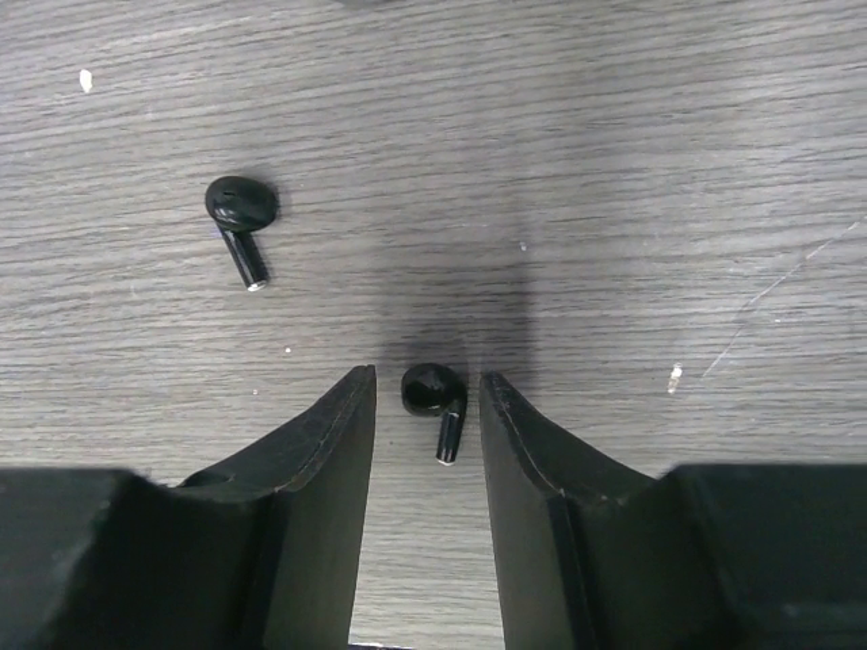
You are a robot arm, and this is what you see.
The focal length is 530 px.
Question: How far forward, along the gripper's axis, is the earbud at [241, 203] from the tips of the jaws? No need to be exact.
Answer: roughly 0.03 metres

Question: Is the gripper currently to the right of the earbud at [241, 203], so that it must move left? Yes or no?
Answer: yes

